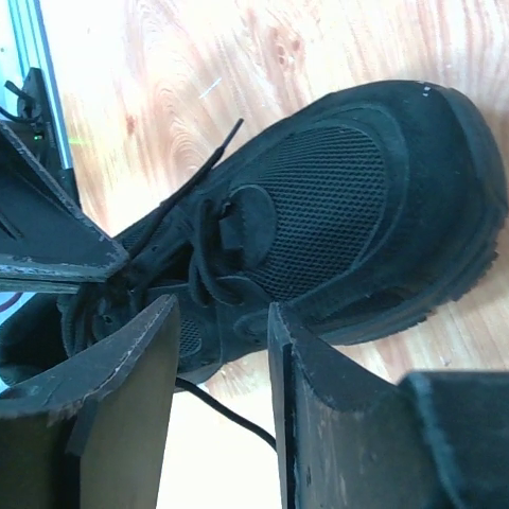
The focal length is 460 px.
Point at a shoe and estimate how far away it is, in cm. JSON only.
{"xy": [339, 223], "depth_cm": 14.3}
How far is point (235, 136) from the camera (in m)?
0.276
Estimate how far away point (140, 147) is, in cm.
36.1
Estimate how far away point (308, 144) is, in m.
0.157
